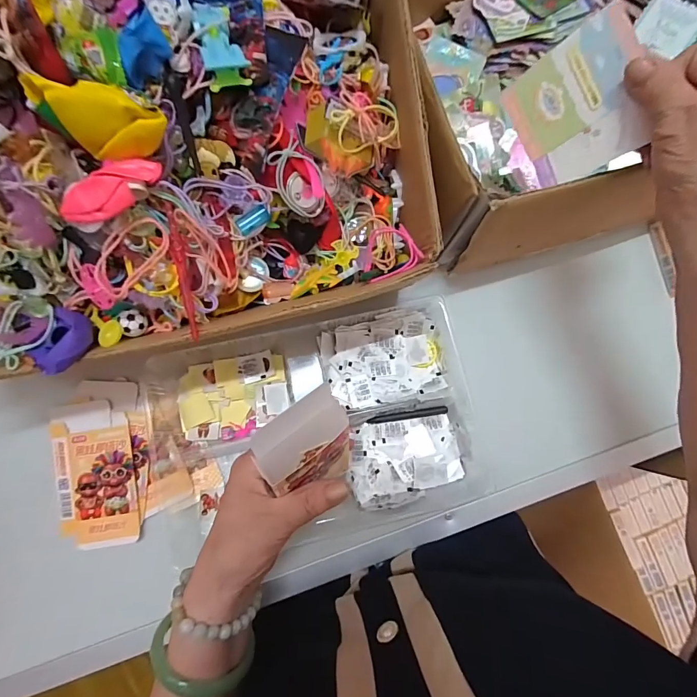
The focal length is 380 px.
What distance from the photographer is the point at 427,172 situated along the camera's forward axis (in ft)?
0.998

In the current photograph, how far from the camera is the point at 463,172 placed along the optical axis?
320 millimetres

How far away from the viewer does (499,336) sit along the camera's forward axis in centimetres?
47.9

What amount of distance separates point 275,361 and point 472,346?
0.247m

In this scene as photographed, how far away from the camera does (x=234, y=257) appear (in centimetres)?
31.6

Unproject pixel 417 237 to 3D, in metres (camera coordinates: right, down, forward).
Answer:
(0.060, -0.096, 0.335)

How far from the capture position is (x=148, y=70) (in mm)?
267

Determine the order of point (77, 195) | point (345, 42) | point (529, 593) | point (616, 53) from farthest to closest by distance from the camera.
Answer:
point (529, 593) → point (345, 42) → point (616, 53) → point (77, 195)

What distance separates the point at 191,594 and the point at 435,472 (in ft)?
0.811

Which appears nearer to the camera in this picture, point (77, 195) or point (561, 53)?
point (77, 195)

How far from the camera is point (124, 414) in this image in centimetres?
40.6

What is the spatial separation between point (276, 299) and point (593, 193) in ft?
0.947

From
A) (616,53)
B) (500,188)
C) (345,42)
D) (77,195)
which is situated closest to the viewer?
(77,195)

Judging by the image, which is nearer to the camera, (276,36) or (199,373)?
(276,36)

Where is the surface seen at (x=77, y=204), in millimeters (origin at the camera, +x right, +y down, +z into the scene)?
(-175, -93, 252)

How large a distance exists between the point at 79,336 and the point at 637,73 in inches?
17.12

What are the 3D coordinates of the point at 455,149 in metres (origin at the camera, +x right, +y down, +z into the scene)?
(0.088, -0.163, 0.322)

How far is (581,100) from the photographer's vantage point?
302 millimetres

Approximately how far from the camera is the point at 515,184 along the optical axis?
1.407 feet

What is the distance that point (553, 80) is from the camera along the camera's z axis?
1.002 feet

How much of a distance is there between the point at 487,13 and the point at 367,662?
616 millimetres

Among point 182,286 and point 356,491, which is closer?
point 182,286

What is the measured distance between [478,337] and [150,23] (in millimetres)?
421
